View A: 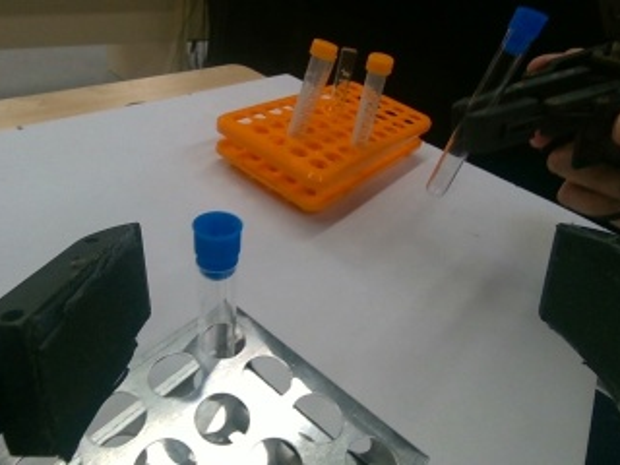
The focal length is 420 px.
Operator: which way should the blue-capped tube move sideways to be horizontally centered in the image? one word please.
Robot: left
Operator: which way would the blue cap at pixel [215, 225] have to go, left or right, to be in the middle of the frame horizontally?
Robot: right
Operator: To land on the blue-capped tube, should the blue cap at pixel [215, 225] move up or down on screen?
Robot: up
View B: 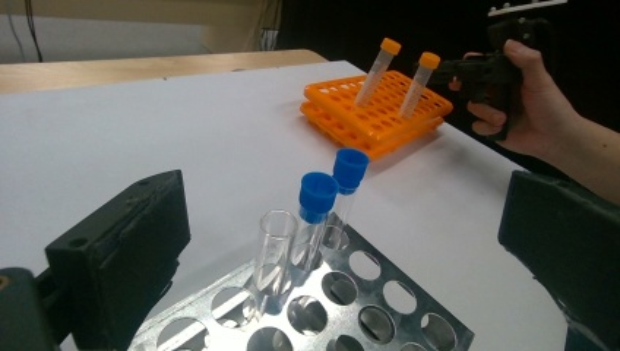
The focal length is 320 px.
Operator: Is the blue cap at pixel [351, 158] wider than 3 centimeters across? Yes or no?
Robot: No
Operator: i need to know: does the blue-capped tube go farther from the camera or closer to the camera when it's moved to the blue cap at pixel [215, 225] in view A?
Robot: closer
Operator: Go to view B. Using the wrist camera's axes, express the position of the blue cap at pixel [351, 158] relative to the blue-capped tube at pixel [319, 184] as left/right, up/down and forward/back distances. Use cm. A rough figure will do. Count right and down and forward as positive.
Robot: 2, -1, 2
